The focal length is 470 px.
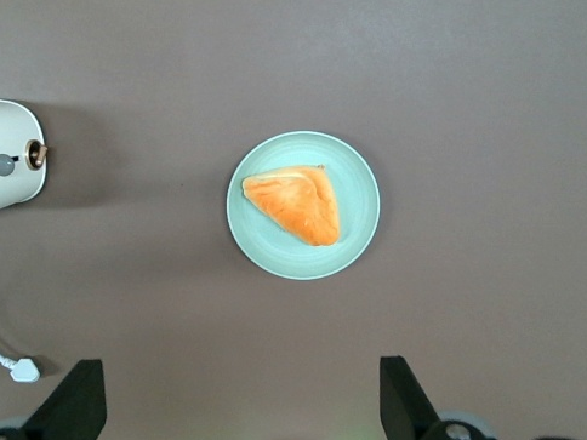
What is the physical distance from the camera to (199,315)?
0.677m

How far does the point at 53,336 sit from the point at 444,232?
58.3 centimetres

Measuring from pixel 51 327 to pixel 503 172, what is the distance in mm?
676

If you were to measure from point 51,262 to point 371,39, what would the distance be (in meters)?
0.536

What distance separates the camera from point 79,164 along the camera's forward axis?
24.46 inches

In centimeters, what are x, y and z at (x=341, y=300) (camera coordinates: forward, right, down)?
(67.1, 6.7, 11.2)

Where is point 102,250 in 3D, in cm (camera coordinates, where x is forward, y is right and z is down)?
(65.2, -27.0, 4.3)

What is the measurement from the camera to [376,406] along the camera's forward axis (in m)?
0.714

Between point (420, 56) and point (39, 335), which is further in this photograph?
point (39, 335)

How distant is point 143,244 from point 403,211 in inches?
14.20

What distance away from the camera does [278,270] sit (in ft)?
2.113

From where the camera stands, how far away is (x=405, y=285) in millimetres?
665

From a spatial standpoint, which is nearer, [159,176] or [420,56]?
[420,56]

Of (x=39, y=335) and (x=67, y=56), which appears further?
(x=39, y=335)

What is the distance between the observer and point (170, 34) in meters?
0.579

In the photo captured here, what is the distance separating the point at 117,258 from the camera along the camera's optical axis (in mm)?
655

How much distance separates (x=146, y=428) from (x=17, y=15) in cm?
61.9

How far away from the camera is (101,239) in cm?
64.8

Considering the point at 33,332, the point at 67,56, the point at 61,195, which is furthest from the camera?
the point at 33,332

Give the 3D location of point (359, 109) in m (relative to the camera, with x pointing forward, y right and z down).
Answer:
(0.603, 0.085, -0.144)

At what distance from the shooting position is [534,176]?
24.64 inches

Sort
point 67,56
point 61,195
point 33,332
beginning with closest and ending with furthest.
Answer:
point 67,56
point 61,195
point 33,332

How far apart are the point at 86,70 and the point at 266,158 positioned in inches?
10.31
